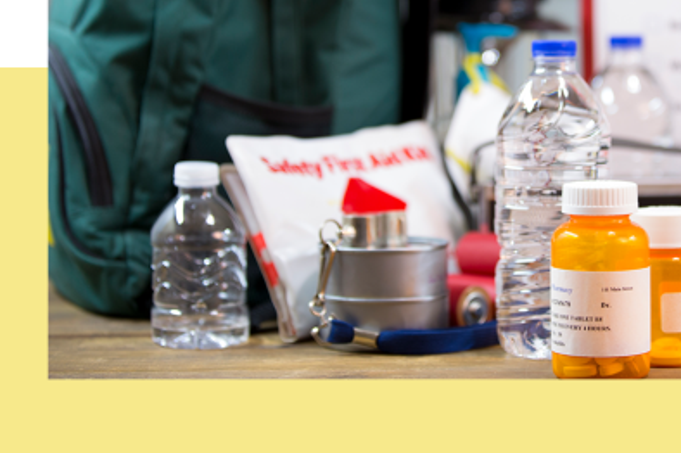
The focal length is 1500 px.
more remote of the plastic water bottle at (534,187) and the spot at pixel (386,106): the spot at pixel (386,106)
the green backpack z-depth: 1.014 meters
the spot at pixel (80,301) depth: 1.016 meters
